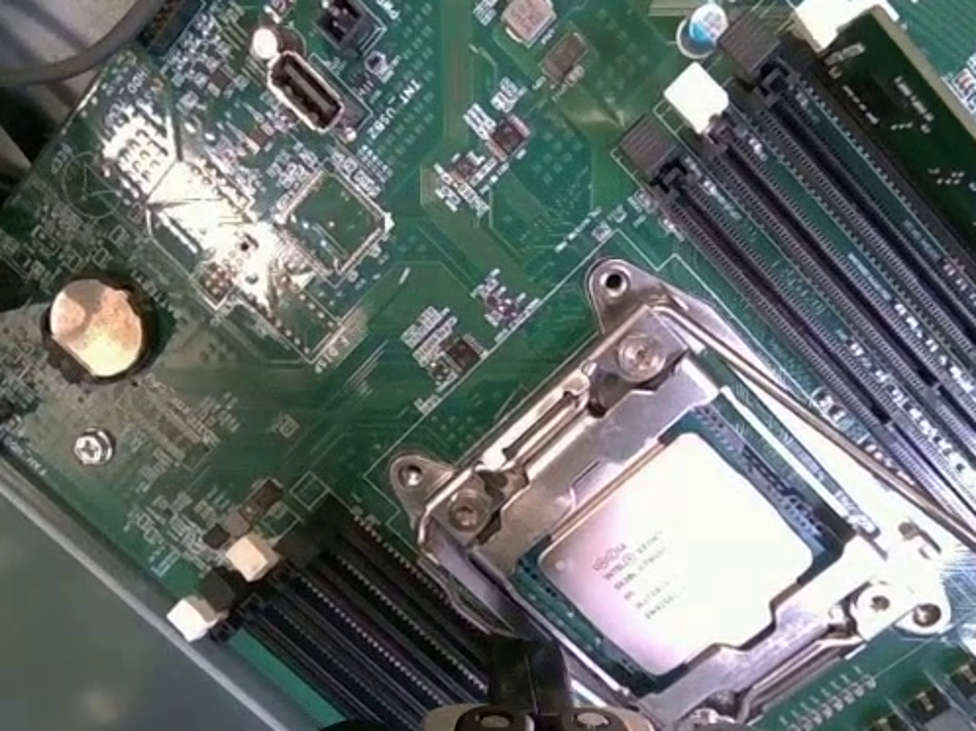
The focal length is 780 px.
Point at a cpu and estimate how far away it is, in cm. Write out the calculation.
Location: (704, 555)
Endpoints: (605, 637), (755, 487)
Size in the image = √((755 − 605)² + (637 − 487)²) = 212 px
Real size ≈ 4.3 cm
Depth = focal length × real size / size in the image = 780 × 4.3 / 212 = 15.8 cm
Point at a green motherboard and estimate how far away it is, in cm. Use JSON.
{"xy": [409, 201], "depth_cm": 14.6}
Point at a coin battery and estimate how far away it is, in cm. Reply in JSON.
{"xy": [99, 329], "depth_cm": 15.5}
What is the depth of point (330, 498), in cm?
16.5
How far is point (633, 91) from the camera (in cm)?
13.6
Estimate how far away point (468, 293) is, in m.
0.15
